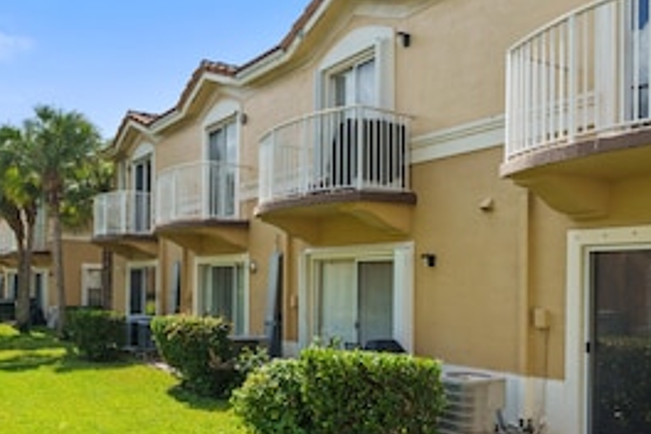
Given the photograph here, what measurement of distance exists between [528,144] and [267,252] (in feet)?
27.4

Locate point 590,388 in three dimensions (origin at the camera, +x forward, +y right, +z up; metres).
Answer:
(8.07, 3.44, -2.24)

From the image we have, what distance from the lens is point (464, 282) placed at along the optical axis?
981cm

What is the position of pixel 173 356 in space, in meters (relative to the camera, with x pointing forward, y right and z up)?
(13.22, -3.09, -2.91)

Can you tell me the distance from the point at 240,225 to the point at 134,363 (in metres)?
5.17

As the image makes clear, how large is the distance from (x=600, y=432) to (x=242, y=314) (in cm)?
1001

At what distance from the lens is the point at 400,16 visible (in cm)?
1183

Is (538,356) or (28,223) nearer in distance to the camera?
(538,356)

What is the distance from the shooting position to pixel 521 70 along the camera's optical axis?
329 inches

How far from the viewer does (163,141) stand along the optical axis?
21.3m

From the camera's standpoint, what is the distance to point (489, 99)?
984cm

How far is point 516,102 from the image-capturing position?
8148 mm

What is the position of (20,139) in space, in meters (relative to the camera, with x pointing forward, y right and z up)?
(24.51, -11.02, 2.67)

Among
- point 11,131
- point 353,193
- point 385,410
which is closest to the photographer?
point 385,410

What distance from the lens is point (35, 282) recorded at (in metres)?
38.2

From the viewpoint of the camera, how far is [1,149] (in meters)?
24.4

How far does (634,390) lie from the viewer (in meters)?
7.62

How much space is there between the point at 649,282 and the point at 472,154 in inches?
134

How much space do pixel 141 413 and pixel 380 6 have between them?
828 centimetres

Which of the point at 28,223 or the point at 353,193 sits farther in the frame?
the point at 28,223

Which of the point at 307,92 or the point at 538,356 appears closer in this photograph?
the point at 538,356

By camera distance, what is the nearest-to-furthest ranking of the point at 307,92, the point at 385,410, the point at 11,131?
1. the point at 385,410
2. the point at 307,92
3. the point at 11,131

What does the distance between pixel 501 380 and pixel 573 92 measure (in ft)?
12.7
